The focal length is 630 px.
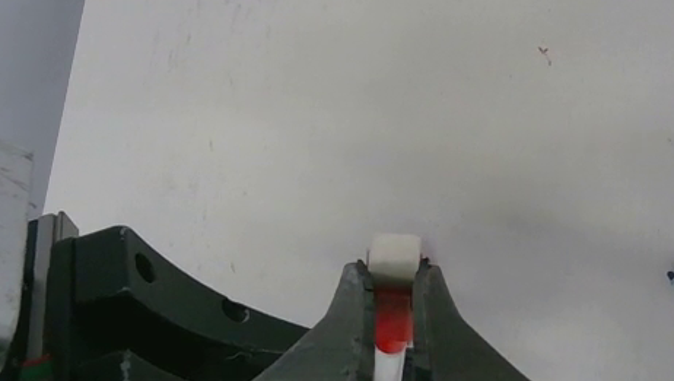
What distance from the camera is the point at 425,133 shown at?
1.065 feet

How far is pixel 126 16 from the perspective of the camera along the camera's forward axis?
0.568 meters

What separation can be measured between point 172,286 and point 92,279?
2.0cm

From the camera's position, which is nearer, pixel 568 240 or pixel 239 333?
pixel 239 333

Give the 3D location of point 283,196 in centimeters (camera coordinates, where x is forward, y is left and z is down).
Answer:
(39.0, 3.1, 0.4)

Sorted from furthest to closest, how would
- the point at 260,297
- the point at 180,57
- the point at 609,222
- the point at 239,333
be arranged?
the point at 180,57 → the point at 260,297 → the point at 609,222 → the point at 239,333

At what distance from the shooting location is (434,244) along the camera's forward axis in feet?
1.016

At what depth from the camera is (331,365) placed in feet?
0.287

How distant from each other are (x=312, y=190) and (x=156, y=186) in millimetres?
168

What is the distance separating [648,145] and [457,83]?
0.103 m

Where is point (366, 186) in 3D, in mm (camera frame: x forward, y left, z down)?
(346, -17, -2)

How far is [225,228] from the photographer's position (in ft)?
1.396

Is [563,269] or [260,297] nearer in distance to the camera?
[563,269]

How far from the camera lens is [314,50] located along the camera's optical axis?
394 mm

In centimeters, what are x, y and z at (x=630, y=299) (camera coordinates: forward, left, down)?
(24.1, -11.8, 4.4)

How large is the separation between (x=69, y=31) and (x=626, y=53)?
633 mm

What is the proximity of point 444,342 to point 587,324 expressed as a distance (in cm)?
18.2

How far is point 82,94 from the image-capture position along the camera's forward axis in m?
0.602

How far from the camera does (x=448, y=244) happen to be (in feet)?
0.998

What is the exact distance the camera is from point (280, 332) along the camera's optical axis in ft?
0.601

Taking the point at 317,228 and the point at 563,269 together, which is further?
the point at 317,228

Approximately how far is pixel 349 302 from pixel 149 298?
5.7 cm

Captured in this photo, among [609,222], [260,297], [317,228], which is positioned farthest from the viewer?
[260,297]
